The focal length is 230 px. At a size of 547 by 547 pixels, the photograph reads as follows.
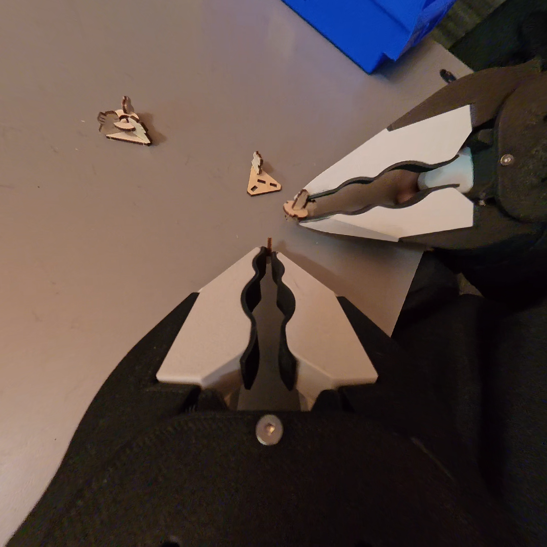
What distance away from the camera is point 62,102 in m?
0.16

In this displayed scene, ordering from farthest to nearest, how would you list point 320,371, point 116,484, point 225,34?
point 225,34, point 320,371, point 116,484

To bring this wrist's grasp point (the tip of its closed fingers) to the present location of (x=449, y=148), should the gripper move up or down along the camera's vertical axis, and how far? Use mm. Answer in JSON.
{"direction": "up", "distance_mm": 55}

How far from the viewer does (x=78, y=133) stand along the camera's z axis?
15.9 centimetres

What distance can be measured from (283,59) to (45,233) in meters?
0.28

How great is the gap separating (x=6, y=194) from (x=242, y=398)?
0.603 feet

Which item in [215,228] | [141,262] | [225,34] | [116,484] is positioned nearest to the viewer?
[116,484]

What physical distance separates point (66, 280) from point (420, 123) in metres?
0.22

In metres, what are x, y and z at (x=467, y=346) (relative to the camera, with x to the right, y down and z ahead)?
(0.146, 0.055, 0.173)

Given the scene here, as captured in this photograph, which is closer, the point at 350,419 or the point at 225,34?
the point at 350,419

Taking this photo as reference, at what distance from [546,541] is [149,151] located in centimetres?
30.8

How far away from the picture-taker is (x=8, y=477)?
0.10 m

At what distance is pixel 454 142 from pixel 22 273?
247mm

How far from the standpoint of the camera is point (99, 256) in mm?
138

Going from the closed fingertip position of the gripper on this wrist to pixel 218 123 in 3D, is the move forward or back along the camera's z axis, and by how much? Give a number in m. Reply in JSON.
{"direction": "forward", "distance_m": 0.043}

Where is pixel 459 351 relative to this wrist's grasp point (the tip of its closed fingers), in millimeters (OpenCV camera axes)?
(139, 73, 19)

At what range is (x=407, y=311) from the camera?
0.20 meters

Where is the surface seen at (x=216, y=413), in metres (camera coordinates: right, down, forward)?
(-0.013, 0.032, 0.053)

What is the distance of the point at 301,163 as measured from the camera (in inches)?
8.20

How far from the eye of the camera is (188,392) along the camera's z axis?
6.1 cm

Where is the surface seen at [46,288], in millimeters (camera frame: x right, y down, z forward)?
(-125, 8, 126)

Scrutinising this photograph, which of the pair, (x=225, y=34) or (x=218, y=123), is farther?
(x=225, y=34)

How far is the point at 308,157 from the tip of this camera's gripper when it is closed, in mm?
116

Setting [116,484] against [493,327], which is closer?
[116,484]

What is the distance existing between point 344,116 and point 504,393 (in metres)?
0.27

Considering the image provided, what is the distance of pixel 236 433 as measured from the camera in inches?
1.94

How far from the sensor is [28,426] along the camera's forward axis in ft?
0.35
